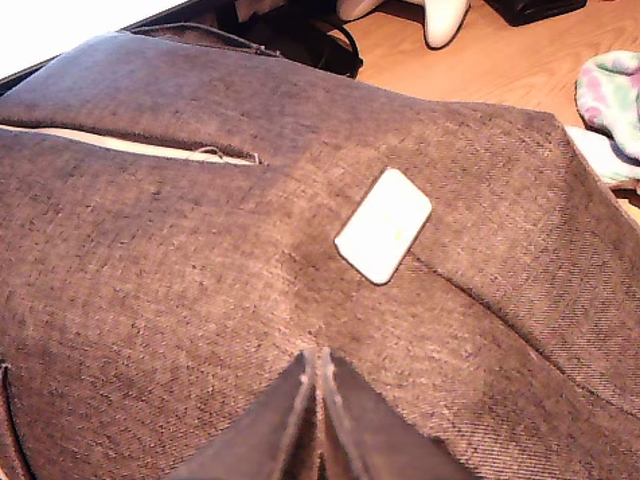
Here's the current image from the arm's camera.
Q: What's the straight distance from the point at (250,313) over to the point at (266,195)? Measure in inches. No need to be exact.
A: 2 inches
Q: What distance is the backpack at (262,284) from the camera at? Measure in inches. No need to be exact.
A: 9 inches
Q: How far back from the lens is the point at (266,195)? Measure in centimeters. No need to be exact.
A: 25 centimeters
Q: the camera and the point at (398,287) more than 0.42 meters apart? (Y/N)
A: N
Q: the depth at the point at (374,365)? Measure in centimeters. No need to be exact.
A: 21 centimeters
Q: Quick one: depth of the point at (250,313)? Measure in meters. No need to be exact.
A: 0.22 meters
